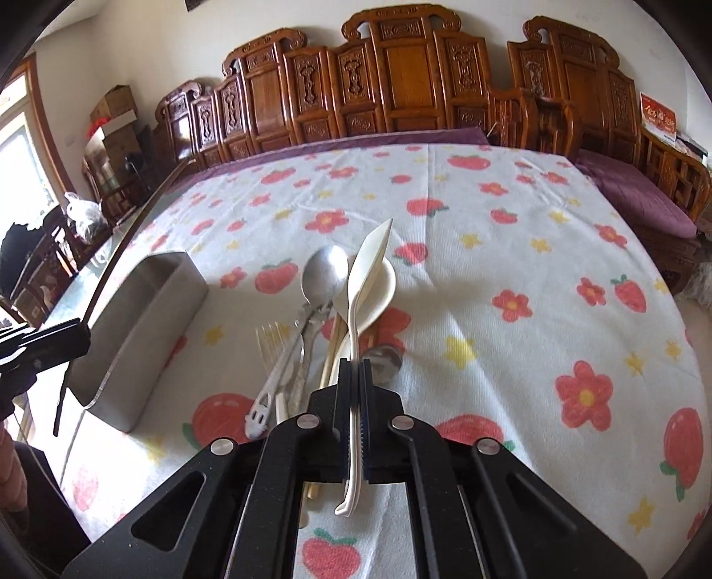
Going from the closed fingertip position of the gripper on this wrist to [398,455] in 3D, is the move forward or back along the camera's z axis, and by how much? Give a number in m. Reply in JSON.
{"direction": "back", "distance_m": 0.059}

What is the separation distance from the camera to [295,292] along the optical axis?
258 mm

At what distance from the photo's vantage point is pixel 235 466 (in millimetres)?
61

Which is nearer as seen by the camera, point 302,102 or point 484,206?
point 484,206

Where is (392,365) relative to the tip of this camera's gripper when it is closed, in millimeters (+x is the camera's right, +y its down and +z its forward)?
(26, 9, 58)

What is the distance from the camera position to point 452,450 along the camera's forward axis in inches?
2.79

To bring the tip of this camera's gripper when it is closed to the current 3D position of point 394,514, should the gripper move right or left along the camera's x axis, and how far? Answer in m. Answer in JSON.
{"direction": "right", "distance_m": 0.021}

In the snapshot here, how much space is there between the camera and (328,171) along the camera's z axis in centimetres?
47.1

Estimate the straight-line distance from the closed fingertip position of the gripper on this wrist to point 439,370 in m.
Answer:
0.075

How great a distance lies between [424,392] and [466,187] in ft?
1.006

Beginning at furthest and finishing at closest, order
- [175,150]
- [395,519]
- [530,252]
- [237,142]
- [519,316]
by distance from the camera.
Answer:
[175,150]
[237,142]
[530,252]
[519,316]
[395,519]

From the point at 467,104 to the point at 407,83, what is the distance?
268mm

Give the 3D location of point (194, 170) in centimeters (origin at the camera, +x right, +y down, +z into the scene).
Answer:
(-102.7, -83.6, 139.8)

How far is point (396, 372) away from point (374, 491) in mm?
82

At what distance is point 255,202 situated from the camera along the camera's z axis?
44.4 cm

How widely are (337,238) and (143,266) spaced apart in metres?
0.270

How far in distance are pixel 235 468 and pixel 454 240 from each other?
270 mm

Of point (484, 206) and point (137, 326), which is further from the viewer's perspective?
point (484, 206)

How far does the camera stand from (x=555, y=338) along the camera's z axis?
169 millimetres

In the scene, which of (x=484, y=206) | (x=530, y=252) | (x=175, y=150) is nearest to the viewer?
(x=530, y=252)

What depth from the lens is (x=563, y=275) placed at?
0.207 meters

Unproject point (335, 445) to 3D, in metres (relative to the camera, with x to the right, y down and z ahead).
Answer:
(-0.006, 0.043, 0.073)

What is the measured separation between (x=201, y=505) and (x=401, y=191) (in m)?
0.390

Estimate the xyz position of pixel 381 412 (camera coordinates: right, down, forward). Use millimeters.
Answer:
(9, 37, 86)

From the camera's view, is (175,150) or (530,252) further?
(175,150)

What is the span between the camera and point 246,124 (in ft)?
3.794

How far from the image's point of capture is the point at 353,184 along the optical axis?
0.409 meters
